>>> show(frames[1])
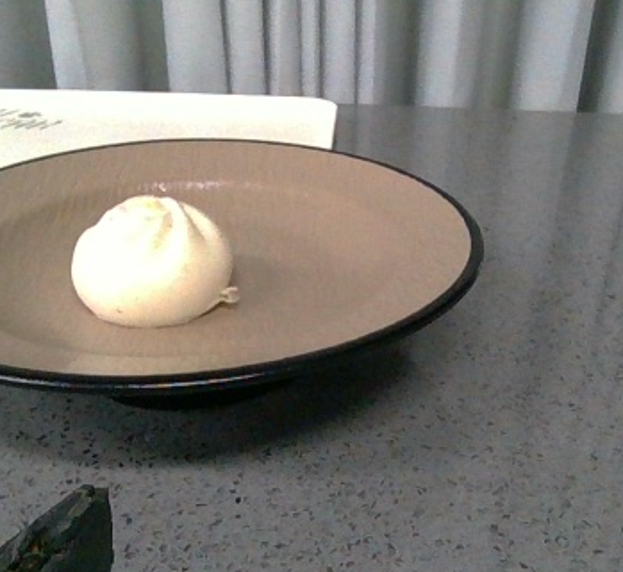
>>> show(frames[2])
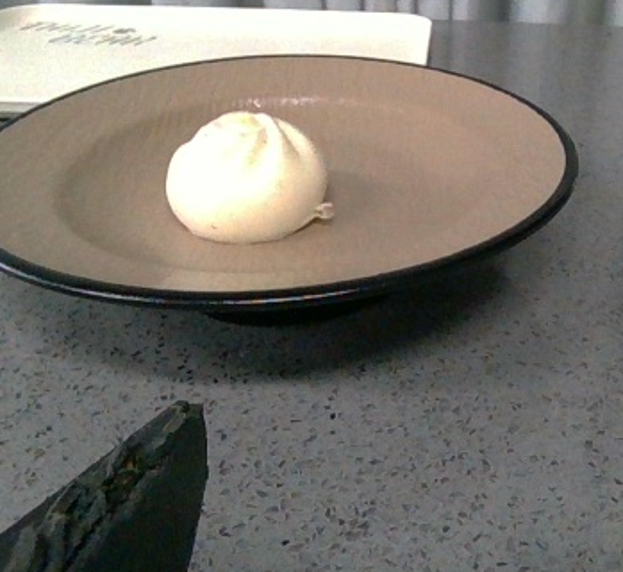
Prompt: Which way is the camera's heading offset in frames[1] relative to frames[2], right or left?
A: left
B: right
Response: B: right

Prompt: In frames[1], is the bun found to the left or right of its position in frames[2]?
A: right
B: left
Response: B: left

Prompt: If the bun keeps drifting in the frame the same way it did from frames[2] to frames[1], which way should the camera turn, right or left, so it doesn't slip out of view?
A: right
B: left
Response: B: left

